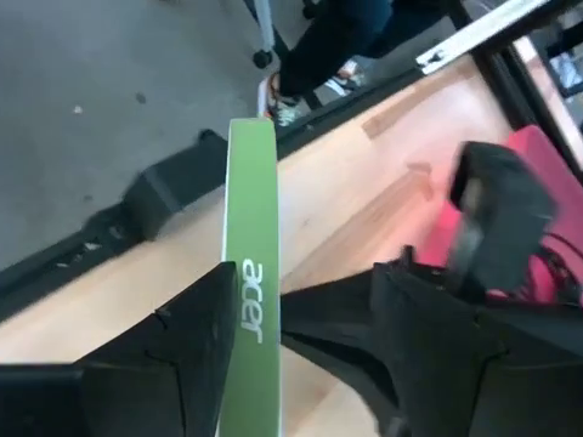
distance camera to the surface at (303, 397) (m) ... 0.231
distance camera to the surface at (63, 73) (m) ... 0.813
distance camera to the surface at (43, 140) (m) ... 0.764
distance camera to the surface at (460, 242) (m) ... 0.141
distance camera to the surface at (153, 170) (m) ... 0.157
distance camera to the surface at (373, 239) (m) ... 0.282
